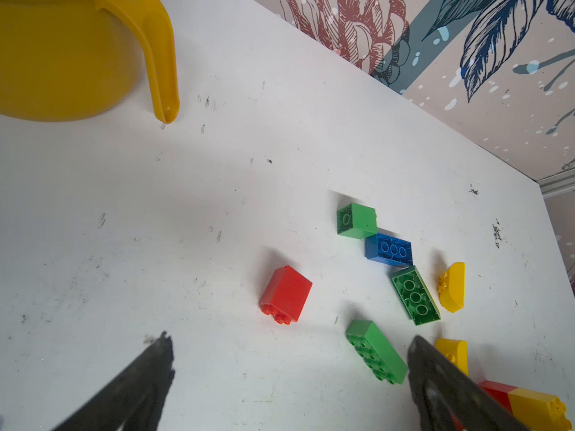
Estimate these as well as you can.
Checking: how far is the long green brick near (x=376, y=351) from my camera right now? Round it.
25cm

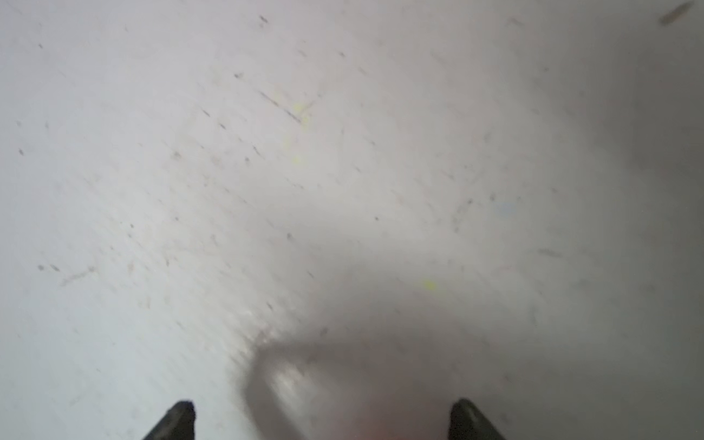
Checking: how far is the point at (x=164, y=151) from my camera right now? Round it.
12cm

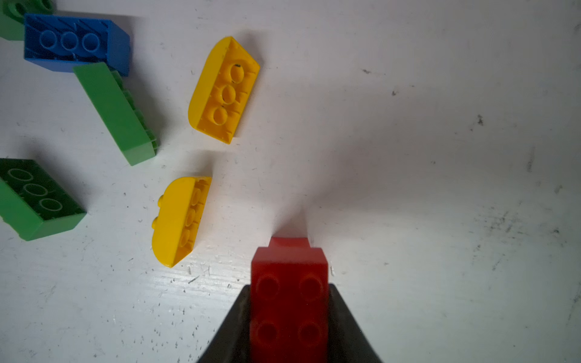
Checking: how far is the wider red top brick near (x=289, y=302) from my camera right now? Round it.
8cm

